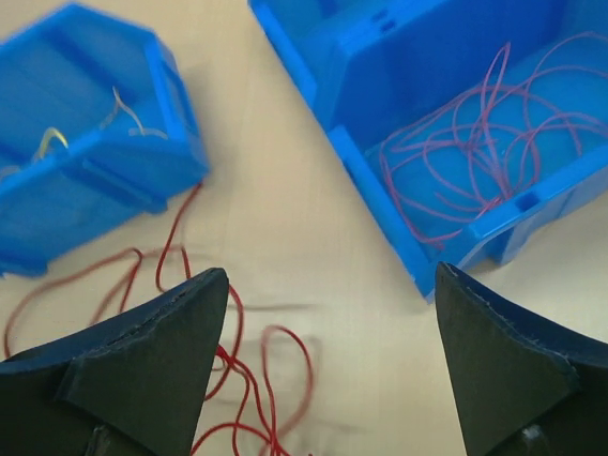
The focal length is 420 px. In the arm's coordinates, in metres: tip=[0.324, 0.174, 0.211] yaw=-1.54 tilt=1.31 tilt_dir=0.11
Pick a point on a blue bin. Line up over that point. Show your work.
Blue bin: at (101, 142)
Going straight down, the gripper lands at: (403, 346)
Gap right in the picture ≈ -0.181 m
Gap up in the picture ≈ 0.125 m
Picture right, in the arm's axes = (cos(yaw), sin(yaw)) = (cos(-1.54), sin(-1.54)) = (0.031, -1.000)
Picture up, in the arm's axes = (-sin(yaw), cos(yaw)) = (1.000, 0.031)
Move = gap right × picture right + gap up × picture up = -0.181 × (0.031, -1.000) + 0.125 × (1.000, 0.031) = (0.119, 0.185) m
Target = tip + move = (0.324, 0.174) + (0.119, 0.185) = (0.443, 0.359) m
Length of the move = √(0.119² + 0.185²) = 0.220 m
Lined up before the move (within 0.02 m)? 0.220 ≥ 0.02, so no
